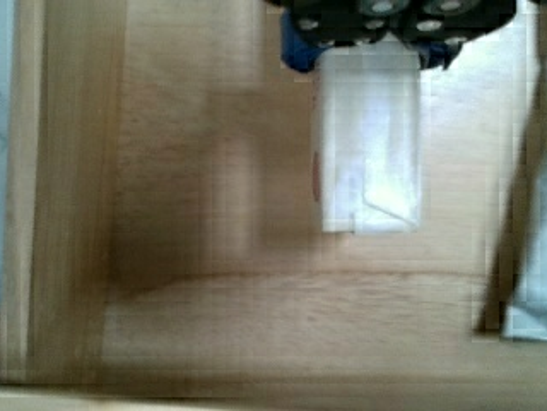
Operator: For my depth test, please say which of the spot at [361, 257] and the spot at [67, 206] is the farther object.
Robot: spot at [361, 257]
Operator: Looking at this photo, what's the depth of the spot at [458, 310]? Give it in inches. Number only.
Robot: 9.4
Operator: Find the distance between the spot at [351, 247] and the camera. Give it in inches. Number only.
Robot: 9.3
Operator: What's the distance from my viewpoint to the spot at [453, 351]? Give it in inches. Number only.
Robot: 9.5
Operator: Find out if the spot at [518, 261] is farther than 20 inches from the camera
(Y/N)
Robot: N
